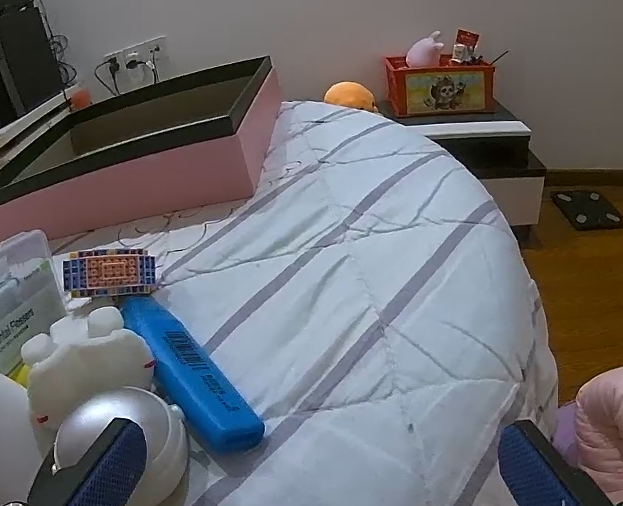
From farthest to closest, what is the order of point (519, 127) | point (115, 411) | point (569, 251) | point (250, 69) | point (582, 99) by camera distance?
point (582, 99), point (569, 251), point (519, 127), point (250, 69), point (115, 411)

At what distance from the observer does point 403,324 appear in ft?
0.548

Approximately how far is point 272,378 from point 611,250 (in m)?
1.487

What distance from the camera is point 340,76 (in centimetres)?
137.3

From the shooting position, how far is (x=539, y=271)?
46.56 inches

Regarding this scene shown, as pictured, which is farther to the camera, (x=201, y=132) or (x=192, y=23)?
(x=192, y=23)

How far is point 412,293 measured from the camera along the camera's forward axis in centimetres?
18.1

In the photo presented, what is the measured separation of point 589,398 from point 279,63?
52.86 inches

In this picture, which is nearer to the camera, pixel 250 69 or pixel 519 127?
pixel 250 69

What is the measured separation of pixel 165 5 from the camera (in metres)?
1.202

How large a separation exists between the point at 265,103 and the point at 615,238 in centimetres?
144.6

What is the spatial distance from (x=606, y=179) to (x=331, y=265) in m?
1.870

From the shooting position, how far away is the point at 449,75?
45.36 inches

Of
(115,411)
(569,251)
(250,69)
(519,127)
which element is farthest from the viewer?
(569,251)

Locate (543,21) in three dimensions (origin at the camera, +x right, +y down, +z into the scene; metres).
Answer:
(0.811, -0.860, 1.186)

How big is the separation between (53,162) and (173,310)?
36.5 centimetres

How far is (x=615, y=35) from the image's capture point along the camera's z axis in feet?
3.809

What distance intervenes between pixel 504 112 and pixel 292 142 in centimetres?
111.1

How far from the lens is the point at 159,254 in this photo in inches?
9.81

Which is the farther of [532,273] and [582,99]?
[582,99]

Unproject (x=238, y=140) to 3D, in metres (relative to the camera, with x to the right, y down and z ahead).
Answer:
(-0.047, -0.073, 0.265)

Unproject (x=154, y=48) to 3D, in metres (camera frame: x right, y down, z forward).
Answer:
(-0.544, -0.732, 1.292)

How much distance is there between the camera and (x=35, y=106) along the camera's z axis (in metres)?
1.143
